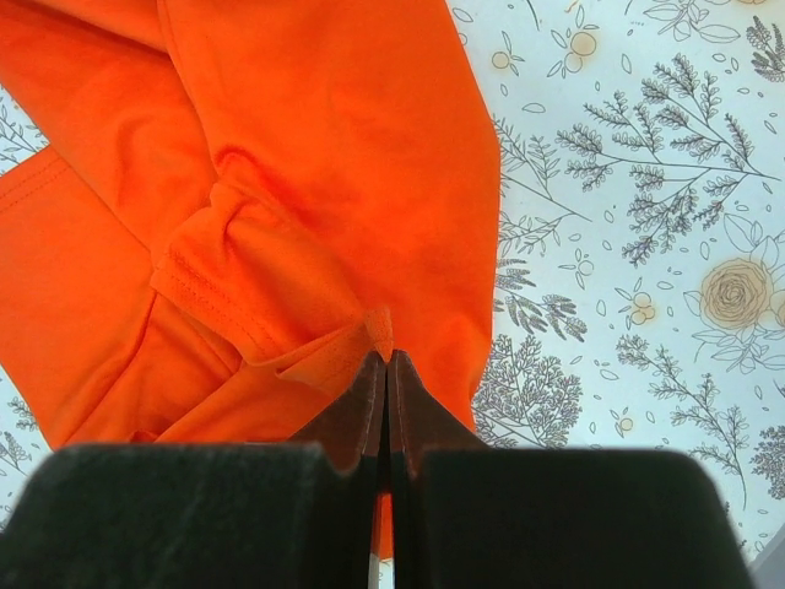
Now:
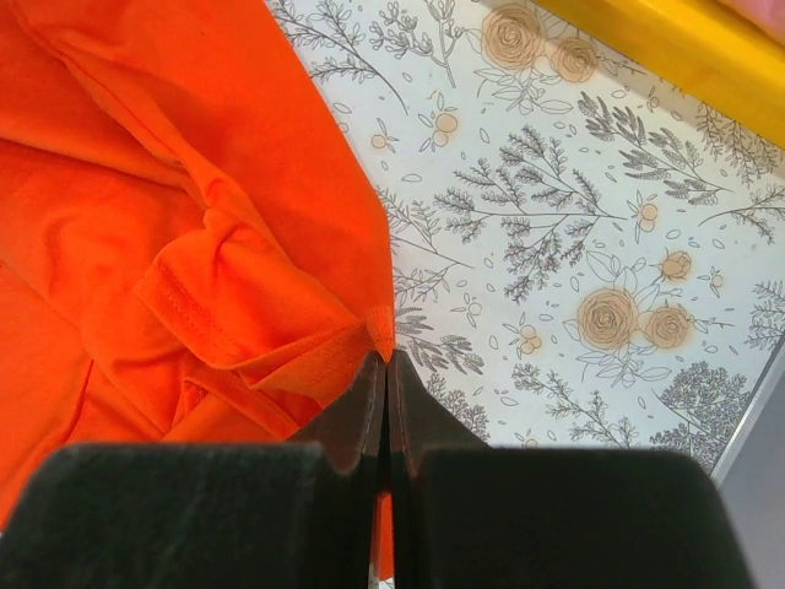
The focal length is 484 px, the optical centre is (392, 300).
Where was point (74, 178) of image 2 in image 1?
[151, 73]
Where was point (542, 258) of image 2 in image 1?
[672, 217]
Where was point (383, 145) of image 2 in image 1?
[505, 65]
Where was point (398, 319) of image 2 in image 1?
[497, 271]
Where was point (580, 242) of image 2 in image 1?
[720, 202]
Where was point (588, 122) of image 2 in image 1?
[755, 55]
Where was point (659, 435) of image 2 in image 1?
[772, 429]
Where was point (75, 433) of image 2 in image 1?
[136, 361]
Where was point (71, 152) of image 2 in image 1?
[151, 41]
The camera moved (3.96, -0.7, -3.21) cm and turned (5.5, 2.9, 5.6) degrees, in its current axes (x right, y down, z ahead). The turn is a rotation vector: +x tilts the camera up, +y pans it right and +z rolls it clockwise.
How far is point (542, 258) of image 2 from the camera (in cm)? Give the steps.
Match in image 1: (672, 217)
Lens distortion: small
Without the rotation = (672, 217) rotated by (-5.5, -2.9, -5.6) degrees = (630, 241)
Shift in x = 630 − 542 = 88 px
Pixels from centre = 630 − 392 = 238 px
Depth = (focal length × move right − pixels from centre × move ahead) ÷ shift = (484 × 3.96 − 238 × (-3.21)) ÷ 88 = (1916.64 − (-763.98)) ÷ 88 = 2680.62 ÷ 88 = 30.5 cm
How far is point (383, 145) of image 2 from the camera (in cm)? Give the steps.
Match in image 1: (505, 65)
Lens distortion: small
Without the rotation = (505, 65) rotated by (-5.5, -2.9, -5.6) degrees = (455, 114)
Shift in x = 455 − 383 = 72 px
Pixels from centre = 455 − 392 = 63 px
Depth = (focal length × move right − pixels from centre × move ahead) ÷ shift = (484 × 3.96 − 63 × (-3.21)) ÷ 72 = (1916.64 − (-202.23)) ÷ 72 = 2118.87 ÷ 72 = 29.4 cm
